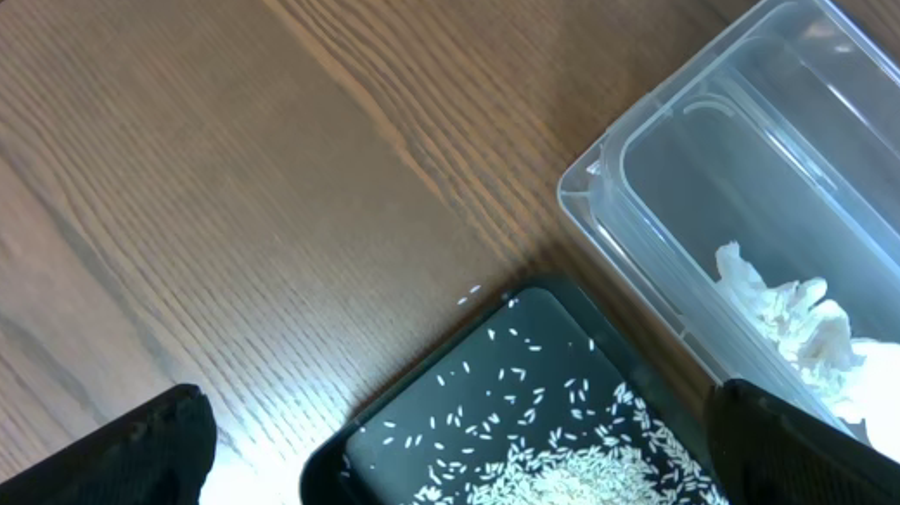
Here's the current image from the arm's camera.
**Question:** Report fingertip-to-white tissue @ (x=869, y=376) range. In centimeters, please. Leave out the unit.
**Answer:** 30.5

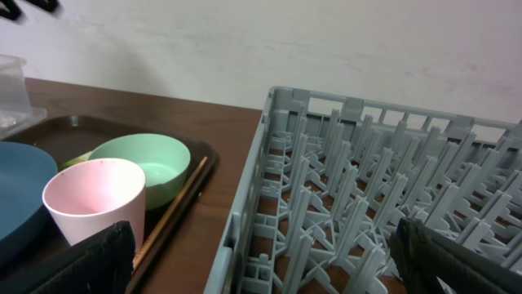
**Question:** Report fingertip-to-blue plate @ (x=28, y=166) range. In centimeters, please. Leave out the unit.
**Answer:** 36.8

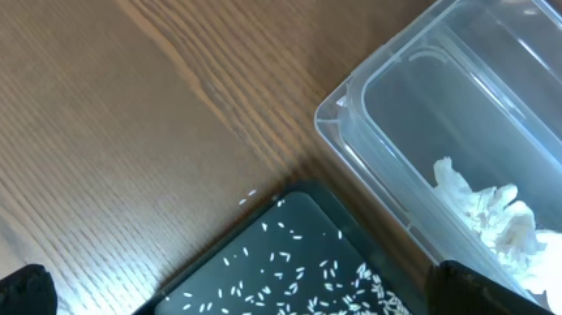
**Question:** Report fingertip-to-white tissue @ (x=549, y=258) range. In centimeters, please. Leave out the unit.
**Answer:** 30.5

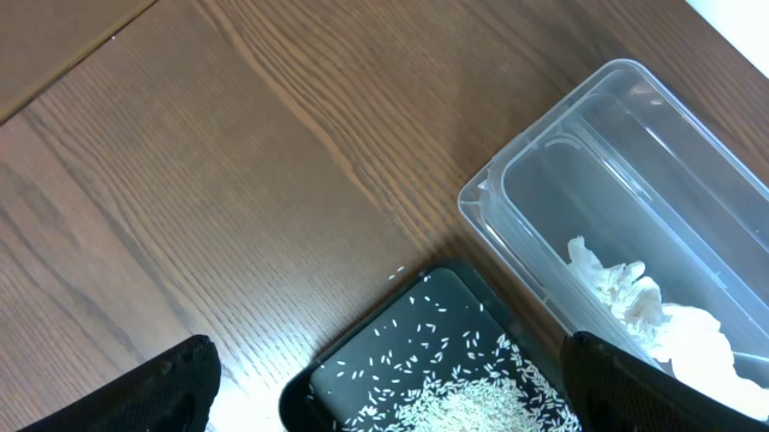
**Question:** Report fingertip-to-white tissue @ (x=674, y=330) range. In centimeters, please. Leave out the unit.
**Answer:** 30.5

